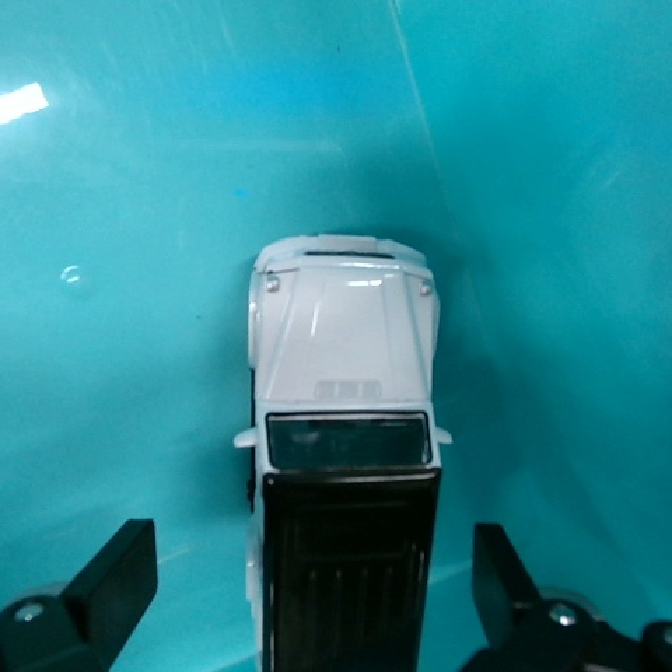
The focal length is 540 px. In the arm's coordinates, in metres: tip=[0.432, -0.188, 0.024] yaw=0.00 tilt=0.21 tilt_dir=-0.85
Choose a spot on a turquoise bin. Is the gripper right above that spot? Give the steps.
Turquoise bin: at (555, 146)
Going straight down, the gripper lands at: (319, 535)
Error right in the picture ≈ 0.051 m
Error up in the picture ≈ 0.109 m
Picture right, in the arm's axes = (cos(yaw), sin(yaw)) = (cos(0.00), sin(0.00)) = (1.000, 0.000)
Picture up, in the arm's axes = (-sin(yaw), cos(yaw)) = (0.000, 1.000)
Move = error right × picture right + error up × picture up = 0.051 × (1.000, 0.000) + 0.109 × (0.000, 1.000) = (0.051, 0.109) m
New position = tip + move = (0.432, -0.188) + (0.051, 0.109) = (0.483, -0.079) m
Length of the move = √(0.051² + 0.109²) = 0.120 m
Lined up (within 0.02 m)? 0.120 ≥ 0.02, so no
